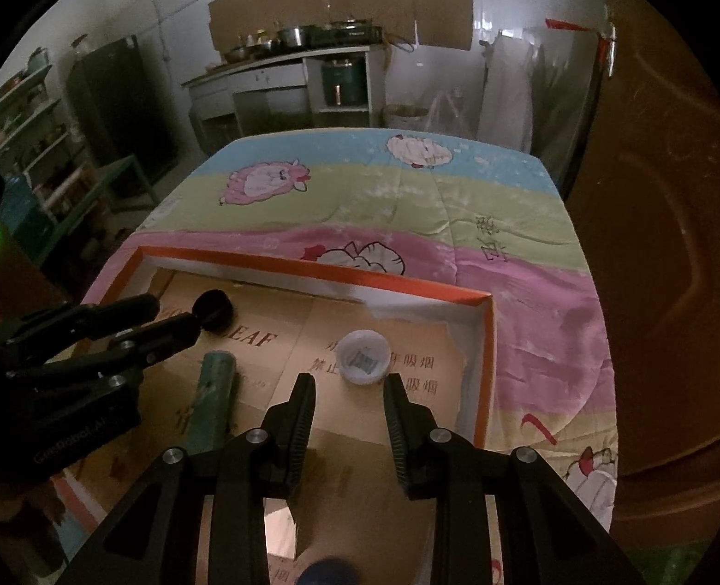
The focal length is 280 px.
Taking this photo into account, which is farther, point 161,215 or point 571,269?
point 161,215

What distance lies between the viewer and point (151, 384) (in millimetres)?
157

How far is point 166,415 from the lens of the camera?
0.143m

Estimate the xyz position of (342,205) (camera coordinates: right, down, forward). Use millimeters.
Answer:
(-17, -83, 264)

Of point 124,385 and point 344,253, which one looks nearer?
point 124,385

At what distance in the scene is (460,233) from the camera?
0.233m

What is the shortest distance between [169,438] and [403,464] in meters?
0.154

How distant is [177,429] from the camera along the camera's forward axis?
0.138m

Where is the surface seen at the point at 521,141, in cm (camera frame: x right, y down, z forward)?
(67.1, -63.4, 92.6)

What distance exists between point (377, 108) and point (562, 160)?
3.275 feet

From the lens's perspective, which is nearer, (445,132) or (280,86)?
(445,132)

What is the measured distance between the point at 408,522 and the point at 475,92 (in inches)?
76.37

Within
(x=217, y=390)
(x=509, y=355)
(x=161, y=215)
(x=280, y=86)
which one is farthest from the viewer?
(x=280, y=86)

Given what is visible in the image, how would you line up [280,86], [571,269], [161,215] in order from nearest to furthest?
[571,269]
[161,215]
[280,86]

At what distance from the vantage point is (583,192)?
0.626 meters

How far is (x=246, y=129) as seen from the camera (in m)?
1.508

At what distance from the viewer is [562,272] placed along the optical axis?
202 millimetres

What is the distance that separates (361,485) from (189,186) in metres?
0.425

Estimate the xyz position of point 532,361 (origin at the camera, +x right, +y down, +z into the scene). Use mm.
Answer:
(113, 43, 158)

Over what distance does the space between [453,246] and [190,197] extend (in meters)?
0.333

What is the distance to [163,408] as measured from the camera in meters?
0.146

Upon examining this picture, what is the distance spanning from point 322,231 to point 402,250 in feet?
0.231

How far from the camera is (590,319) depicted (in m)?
0.172
